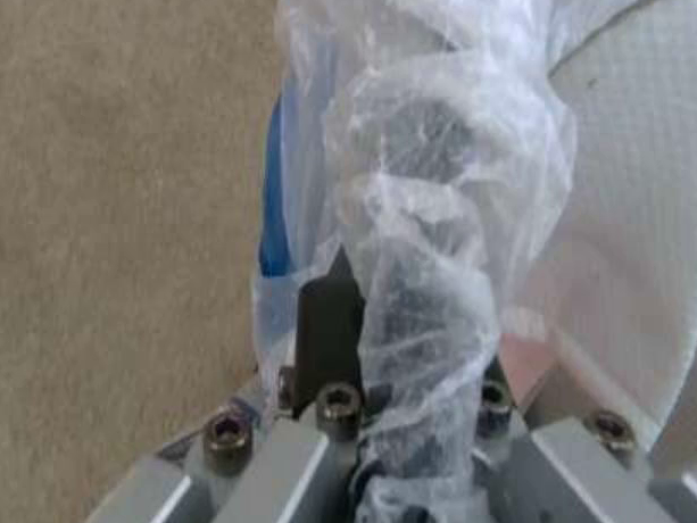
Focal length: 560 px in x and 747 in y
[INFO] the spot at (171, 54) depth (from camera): 47.3cm
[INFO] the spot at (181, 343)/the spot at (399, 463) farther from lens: the spot at (181, 343)
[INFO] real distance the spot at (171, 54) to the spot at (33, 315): 19.9cm
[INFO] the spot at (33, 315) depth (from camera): 38.9cm
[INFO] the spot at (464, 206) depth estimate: 10.3cm
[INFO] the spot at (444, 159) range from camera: 10.3cm
